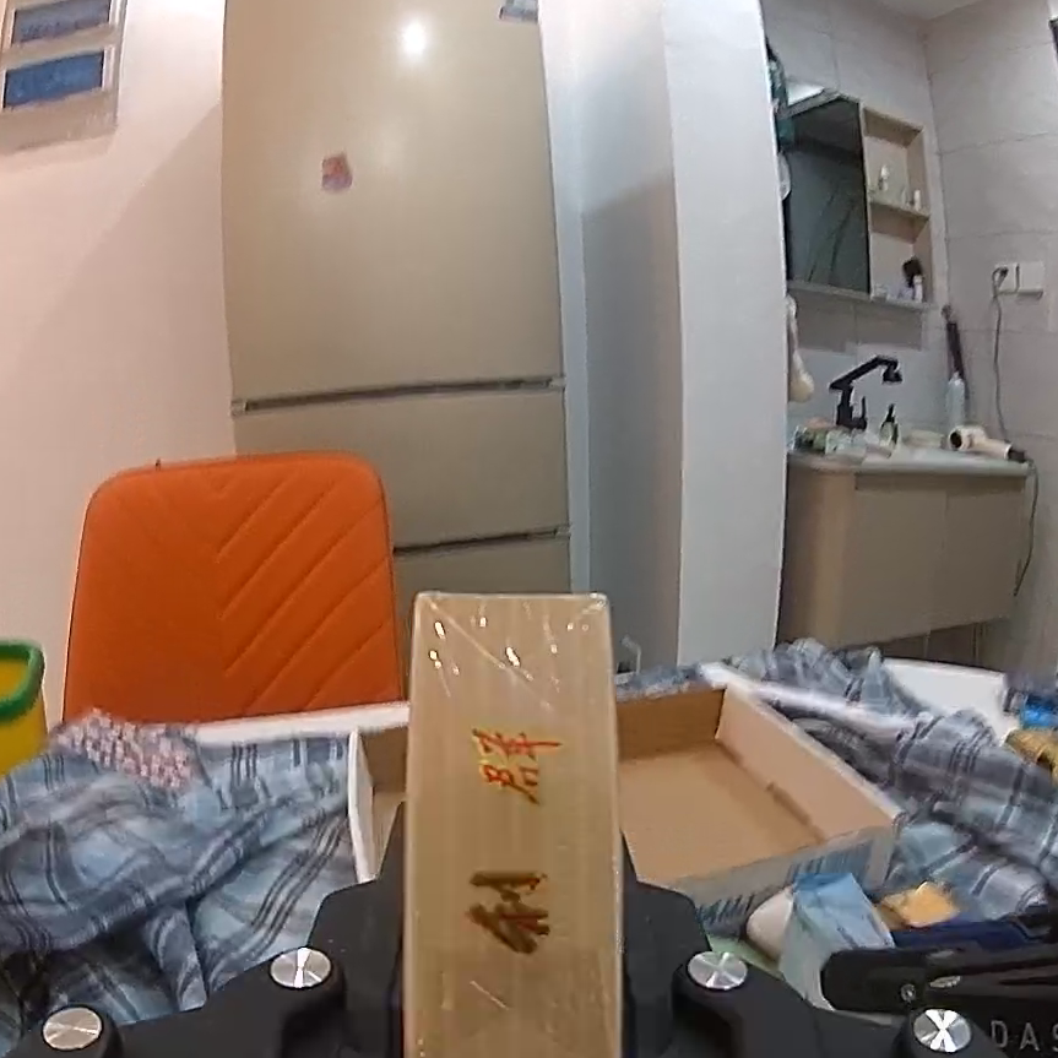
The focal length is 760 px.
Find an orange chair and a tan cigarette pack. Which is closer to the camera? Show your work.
Orange chair: pixel (243, 587), depth: about 70.9 cm
Tan cigarette pack: pixel (513, 833), depth: about 8.2 cm
Depths: 8.2 < 70.9
Closer to the camera: tan cigarette pack
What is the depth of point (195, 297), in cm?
139.6
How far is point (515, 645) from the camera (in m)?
0.089
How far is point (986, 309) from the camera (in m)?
1.711
